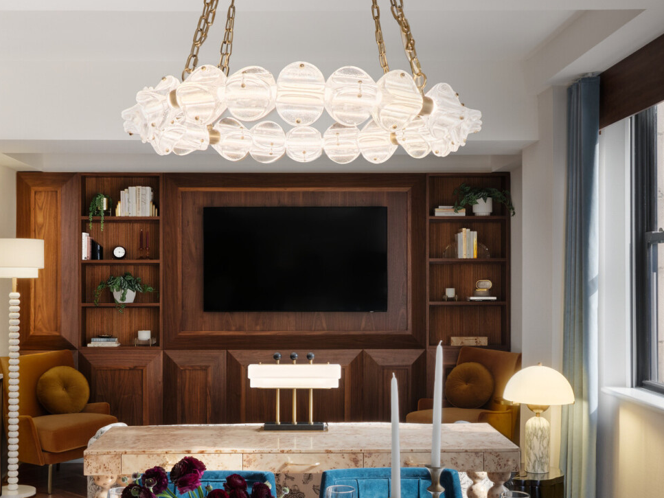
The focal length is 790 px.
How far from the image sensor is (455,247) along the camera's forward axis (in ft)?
20.6

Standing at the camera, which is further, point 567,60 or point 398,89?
point 567,60

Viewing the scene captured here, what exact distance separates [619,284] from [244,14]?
236 cm

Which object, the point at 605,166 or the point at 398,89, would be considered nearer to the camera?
the point at 398,89

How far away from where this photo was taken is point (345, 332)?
627 cm

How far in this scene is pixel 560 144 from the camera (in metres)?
4.54

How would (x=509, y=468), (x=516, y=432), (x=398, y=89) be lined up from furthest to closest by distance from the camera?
(x=516, y=432) → (x=509, y=468) → (x=398, y=89)

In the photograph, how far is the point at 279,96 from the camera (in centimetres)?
218

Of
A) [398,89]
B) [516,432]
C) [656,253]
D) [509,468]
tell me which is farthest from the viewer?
[516,432]

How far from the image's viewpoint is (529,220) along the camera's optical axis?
16.2 ft

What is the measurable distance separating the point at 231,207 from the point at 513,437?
108 inches

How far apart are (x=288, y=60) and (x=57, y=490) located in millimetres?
3253

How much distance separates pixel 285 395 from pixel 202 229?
57.8 inches

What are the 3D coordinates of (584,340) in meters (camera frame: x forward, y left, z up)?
(4.10, -1.30, -0.47)

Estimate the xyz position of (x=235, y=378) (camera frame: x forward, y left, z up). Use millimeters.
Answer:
(6155, 757, -1023)

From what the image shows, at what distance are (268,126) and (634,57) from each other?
208 centimetres

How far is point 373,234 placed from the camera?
6.27 metres

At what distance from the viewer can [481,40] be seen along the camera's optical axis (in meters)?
4.41

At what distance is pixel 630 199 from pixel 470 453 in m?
1.76

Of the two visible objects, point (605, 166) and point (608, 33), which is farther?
point (605, 166)

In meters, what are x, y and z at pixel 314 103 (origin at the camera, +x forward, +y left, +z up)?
(2.18, 0.05, 0.40)

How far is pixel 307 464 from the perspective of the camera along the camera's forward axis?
3.18 meters

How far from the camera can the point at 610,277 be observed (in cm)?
417
